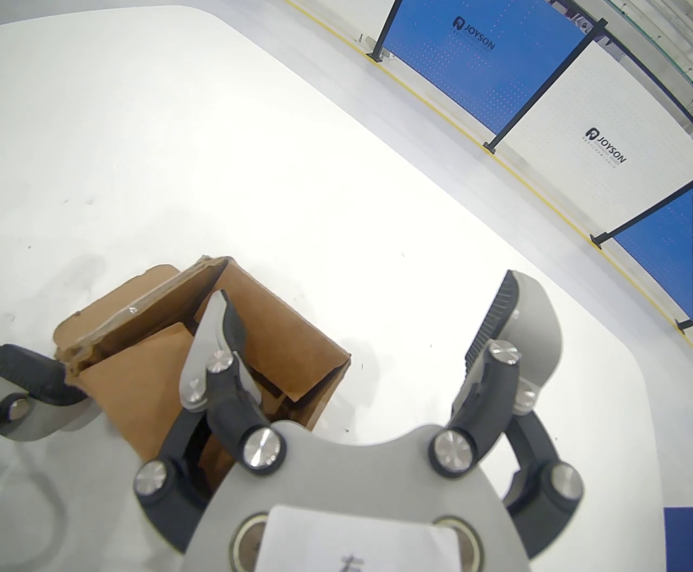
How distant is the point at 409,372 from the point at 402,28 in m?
3.26

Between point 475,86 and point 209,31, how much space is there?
9.266 feet

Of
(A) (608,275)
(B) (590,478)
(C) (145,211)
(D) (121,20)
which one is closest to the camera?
(C) (145,211)

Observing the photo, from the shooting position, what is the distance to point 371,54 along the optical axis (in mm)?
2609

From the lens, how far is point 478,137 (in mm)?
2648

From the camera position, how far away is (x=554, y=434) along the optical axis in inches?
10.26

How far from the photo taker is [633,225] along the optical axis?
2.35 m

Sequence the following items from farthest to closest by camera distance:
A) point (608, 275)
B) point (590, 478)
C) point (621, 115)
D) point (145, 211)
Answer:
point (608, 275)
point (621, 115)
point (590, 478)
point (145, 211)

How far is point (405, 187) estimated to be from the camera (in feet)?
1.25

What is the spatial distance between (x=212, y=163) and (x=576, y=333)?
537 mm

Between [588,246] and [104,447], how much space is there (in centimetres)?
347.3

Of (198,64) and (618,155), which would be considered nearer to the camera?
(198,64)

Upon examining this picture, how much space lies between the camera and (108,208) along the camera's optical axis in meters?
0.18

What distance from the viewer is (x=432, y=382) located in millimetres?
229

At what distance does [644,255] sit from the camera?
2.44m

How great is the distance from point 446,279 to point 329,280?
153 mm

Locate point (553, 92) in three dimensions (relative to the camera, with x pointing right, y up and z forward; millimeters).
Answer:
(1722, 1533, 2146)

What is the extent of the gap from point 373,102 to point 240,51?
2030mm

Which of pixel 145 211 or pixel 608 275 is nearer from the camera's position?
pixel 145 211

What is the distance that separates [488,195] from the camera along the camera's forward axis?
6.904 feet

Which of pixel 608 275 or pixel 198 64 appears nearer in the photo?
pixel 198 64

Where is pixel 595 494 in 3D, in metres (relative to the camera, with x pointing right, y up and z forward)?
(0.252, -0.237, 0.243)

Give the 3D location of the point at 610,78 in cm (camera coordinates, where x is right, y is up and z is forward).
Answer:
(203.3, 152.1, 189.0)
